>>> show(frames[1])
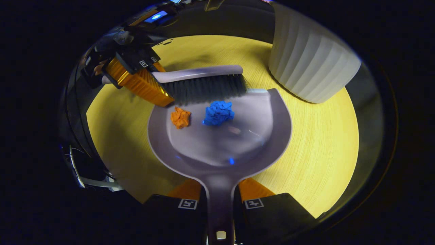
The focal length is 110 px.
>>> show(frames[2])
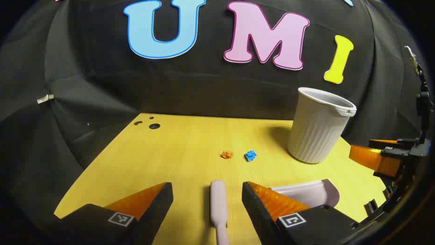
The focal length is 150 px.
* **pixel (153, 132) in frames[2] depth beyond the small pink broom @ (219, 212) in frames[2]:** 353 mm
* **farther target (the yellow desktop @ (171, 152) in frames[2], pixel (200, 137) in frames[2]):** pixel (200, 137) in frames[2]
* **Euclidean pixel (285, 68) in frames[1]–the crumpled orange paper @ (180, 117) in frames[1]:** 205 mm
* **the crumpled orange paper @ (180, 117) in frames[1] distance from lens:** 154 mm
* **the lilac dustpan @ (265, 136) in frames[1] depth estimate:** 146 mm
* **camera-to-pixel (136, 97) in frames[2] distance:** 664 mm
